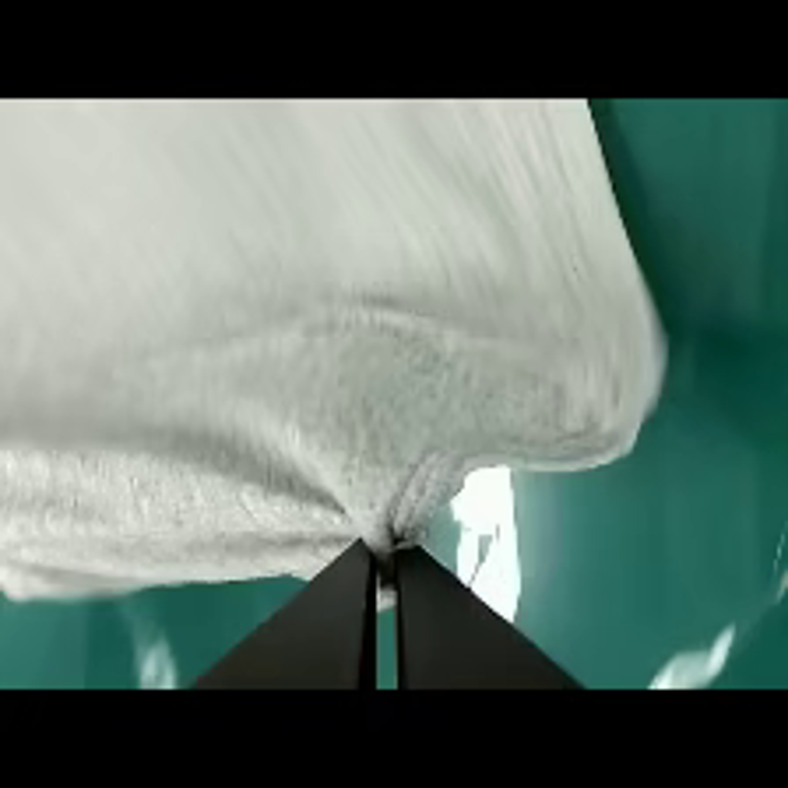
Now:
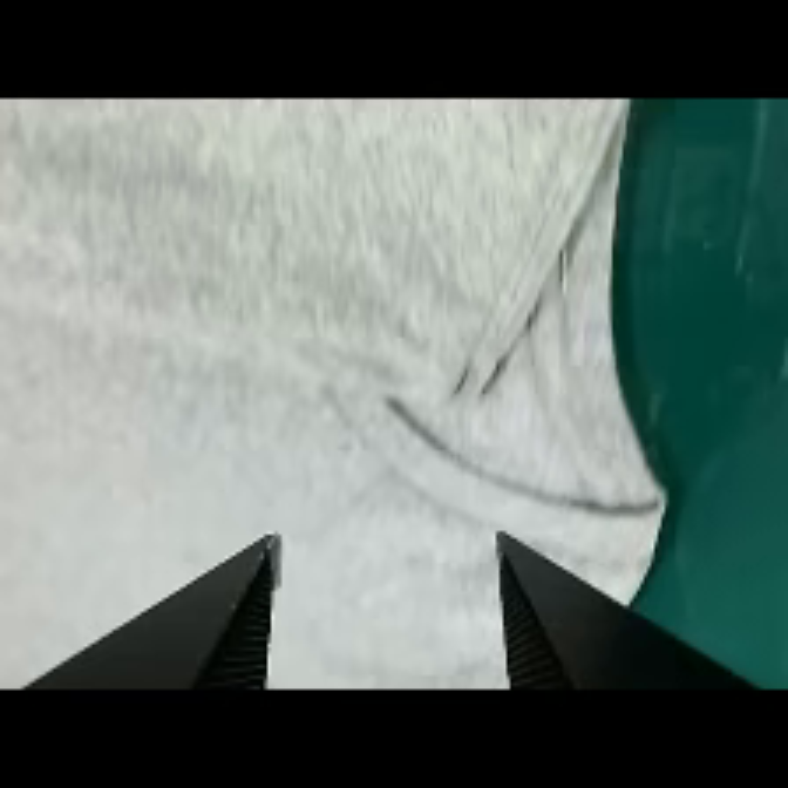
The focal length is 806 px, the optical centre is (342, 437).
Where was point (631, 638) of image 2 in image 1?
on the gripper
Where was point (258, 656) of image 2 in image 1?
on the gripper
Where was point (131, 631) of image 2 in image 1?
on the gripper
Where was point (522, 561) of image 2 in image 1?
on the gripper
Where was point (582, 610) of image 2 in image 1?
on the gripper
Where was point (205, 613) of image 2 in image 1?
on the gripper
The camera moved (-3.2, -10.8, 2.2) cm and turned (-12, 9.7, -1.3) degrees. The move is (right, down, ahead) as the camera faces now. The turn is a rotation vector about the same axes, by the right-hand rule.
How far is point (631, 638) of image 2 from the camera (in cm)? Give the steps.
Match in image 1: it moves with the camera, so can't triangulate
Estimated depth ≈ 12.1 cm
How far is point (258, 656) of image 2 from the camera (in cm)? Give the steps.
Match in image 1: it moves with the camera, so can't triangulate
Estimated depth ≈ 15.0 cm
